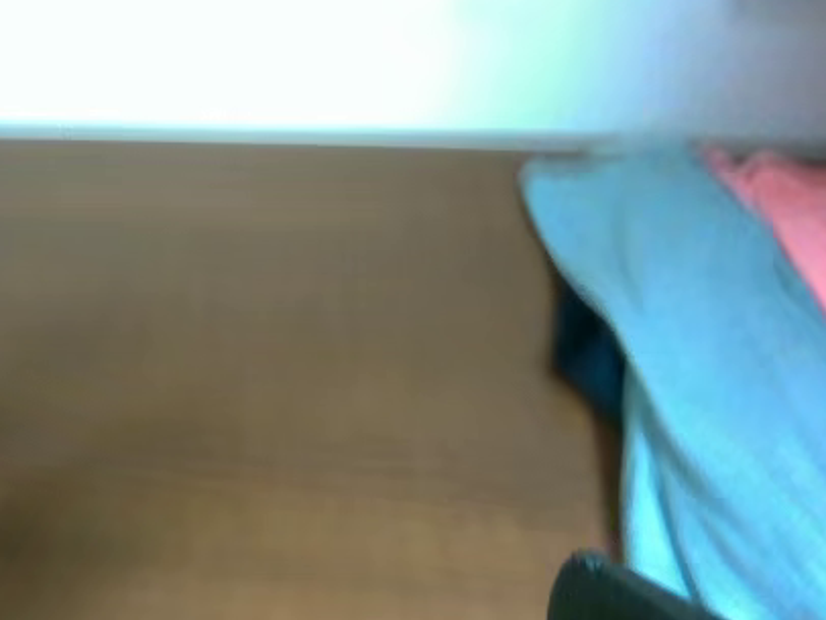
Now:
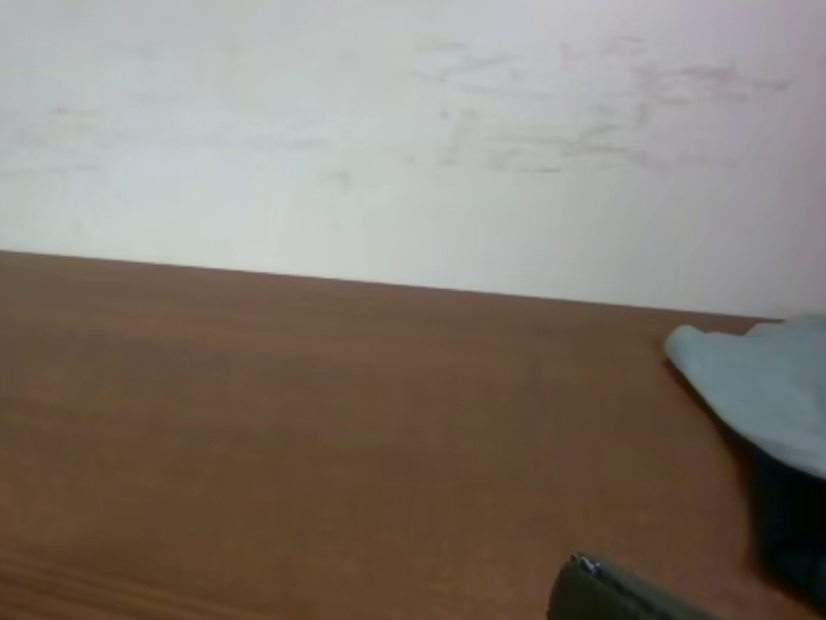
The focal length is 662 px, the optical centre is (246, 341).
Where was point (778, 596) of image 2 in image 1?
[556, 391]
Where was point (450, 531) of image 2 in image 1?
[343, 369]
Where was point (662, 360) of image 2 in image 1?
[519, 204]
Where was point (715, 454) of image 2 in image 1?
[540, 279]
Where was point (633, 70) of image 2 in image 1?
out of view
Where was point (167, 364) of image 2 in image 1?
[114, 245]
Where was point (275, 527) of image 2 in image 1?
[217, 380]
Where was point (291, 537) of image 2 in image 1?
[230, 386]
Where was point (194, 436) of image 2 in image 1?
[146, 310]
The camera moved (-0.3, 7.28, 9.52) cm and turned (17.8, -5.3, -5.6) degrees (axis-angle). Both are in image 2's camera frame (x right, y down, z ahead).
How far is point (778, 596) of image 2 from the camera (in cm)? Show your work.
Match in image 1: (556, 391)
Lens distortion: small
Corrected for the turn = (556, 391) rotated by (-17.8, 5.3, 5.6) degrees = (648, 658)
Parallax in x = 648 − 778 = -130 px
Pixels from centre = 648 − 246 = 402 px
Depth = (focal length × move right − pixels from centre × move ahead) / parallax = (662 × (-0.3) − 402 × 9.52) / (-130) = (-198.6 − 3827.04) / (-130) = -4025.64 / (-130) = 31.0 cm
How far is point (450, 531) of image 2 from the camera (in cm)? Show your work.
Match in image 1: (343, 369)
Lens distortion: small
Corrected for the turn = (343, 369) rotated by (-17.8, 5.3, 5.6) degrees = (402, 601)
Parallax in y = 601 − 531 = 70 px
Pixels from centre = 601 − 341 = 260 px
Depth = (focal length × move down − pixels from centre × move ahead) / parallax = (662 × 7.28 − 260 × 9.52) / 70 = (4819.36 − 2475.2) / 70 = 2344.16 / 70 = 33.5 cm
